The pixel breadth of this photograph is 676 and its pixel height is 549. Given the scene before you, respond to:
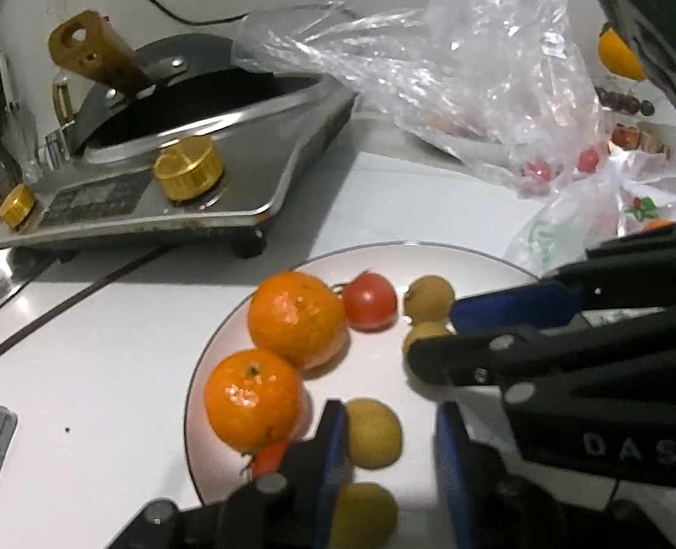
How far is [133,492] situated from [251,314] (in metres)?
0.103

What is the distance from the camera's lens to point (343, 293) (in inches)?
7.39

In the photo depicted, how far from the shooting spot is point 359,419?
0.407ft

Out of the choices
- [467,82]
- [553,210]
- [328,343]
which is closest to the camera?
[328,343]

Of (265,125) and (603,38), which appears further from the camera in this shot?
(603,38)

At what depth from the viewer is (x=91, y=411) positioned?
0.574 ft

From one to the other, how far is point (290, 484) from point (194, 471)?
0.191 feet

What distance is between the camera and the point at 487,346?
0.351 feet

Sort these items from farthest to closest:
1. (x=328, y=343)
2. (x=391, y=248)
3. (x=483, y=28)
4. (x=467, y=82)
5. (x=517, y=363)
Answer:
(x=467, y=82) > (x=483, y=28) > (x=391, y=248) > (x=328, y=343) > (x=517, y=363)

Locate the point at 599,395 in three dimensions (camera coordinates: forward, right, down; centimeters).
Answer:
(5.7, 4.9, 2.2)

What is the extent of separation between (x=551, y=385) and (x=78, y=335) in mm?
287

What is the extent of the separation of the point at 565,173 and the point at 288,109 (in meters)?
0.259

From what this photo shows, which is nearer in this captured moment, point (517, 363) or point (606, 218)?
point (517, 363)

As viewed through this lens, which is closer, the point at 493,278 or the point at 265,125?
the point at 493,278

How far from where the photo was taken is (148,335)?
8.64 inches

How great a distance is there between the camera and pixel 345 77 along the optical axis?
1.148 ft

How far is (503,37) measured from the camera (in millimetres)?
267

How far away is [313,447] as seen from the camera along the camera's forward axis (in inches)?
3.67

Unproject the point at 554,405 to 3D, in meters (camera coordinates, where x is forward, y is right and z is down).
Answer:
(0.061, 0.041, 0.024)

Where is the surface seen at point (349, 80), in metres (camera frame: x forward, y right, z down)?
(0.351, 0.006, -0.197)

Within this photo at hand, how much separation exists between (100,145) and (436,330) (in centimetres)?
35.2

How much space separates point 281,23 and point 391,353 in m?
0.388

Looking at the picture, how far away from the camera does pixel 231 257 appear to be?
277mm
